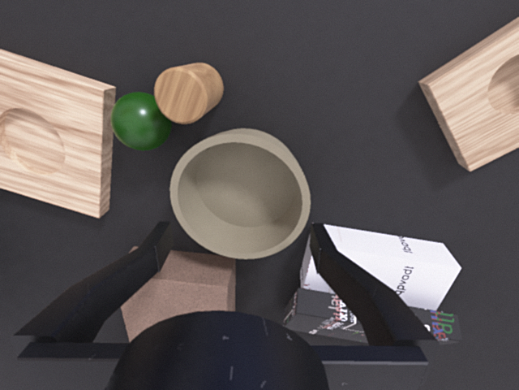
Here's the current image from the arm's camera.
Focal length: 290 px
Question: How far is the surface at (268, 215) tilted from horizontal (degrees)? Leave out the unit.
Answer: 0

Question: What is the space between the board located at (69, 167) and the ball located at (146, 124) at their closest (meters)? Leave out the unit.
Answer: 0.010

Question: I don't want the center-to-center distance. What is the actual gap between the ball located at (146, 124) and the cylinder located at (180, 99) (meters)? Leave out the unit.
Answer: 0.008

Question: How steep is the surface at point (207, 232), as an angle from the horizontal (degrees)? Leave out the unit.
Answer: 82

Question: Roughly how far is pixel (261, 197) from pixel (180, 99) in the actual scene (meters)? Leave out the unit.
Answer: 0.087

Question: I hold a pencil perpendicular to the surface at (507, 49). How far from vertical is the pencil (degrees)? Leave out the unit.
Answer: 0

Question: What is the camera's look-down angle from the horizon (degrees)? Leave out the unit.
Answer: 62

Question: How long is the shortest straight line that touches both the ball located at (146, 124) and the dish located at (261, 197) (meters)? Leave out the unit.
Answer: 0.016

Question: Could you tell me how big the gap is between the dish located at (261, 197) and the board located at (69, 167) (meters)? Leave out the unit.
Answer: 0.056

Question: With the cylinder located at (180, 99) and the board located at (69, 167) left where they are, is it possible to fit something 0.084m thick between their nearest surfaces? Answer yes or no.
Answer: No.

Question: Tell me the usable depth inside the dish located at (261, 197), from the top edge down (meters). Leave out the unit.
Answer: 0.026

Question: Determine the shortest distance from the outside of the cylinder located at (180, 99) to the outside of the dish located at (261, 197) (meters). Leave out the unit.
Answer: 0.012

